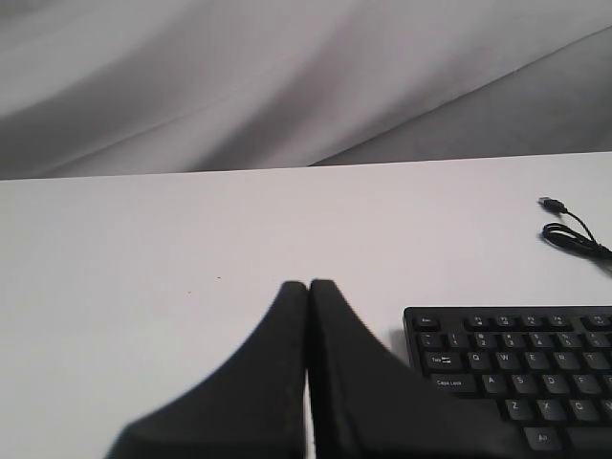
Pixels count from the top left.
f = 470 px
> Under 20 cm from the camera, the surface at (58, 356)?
No
